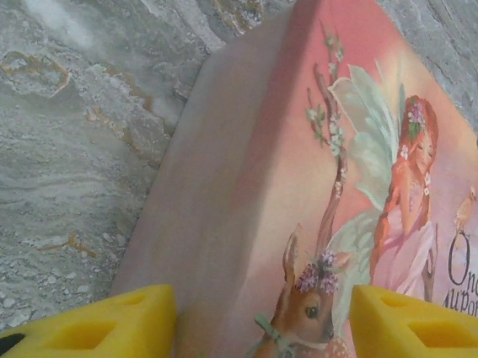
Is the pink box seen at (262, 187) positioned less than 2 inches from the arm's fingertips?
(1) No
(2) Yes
(2) Yes
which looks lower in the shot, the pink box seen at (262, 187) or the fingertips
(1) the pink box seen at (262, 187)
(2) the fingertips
(2) the fingertips
